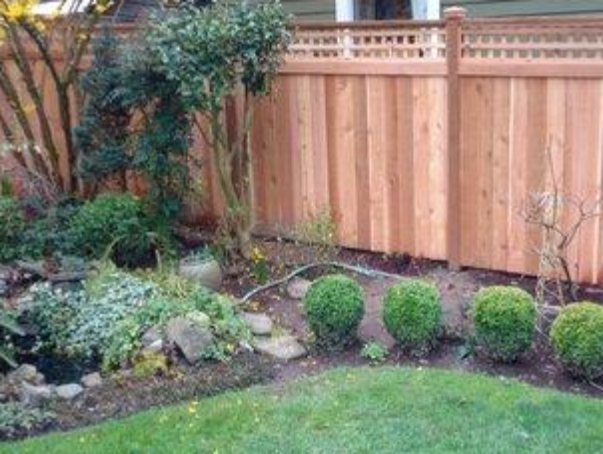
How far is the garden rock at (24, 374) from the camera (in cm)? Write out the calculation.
Edges: (7, 375), (45, 378)
Physical size ≈ 22.2 cm
Size in pixels = sqrt((45 - 7)^2 + (378 - 375)^2) = 38 px
Focal length ≈ 870 px
Depth = focal length * physical size / size in pixels = 870 * 22.2 / 38 = 508.3 cm
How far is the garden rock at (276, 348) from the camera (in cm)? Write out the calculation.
Edges: (255, 350), (304, 346)
Physical size ≈ 30.7 cm
Size in pixels = sqrt((304 - 255)^2 + (350 - 346)^2) = 49 px
Depth = focal length * physical size / size in pixels = 870 * 30.7 / 49 = 545.1 cm
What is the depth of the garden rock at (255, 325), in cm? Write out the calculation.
Edges: (244, 322), (273, 322)
Physical size ≈ 19.2 cm
Size in pixels = 273 - 244 = 29 px
Depth = focal length * physical size / size in pixels = 870 * 19.2 / 29 = 576.0 cm
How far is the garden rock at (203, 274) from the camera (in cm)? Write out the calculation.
Edges: (179, 262), (223, 277)
Physical size ≈ 34.9 cm
Size in pixels = sqrt((223 - 179)^2 + (277 - 262)^2) = 46 px
Depth = focal length * physical size / size in pixels = 870 * 34.9 / 46 = 660.1 cm
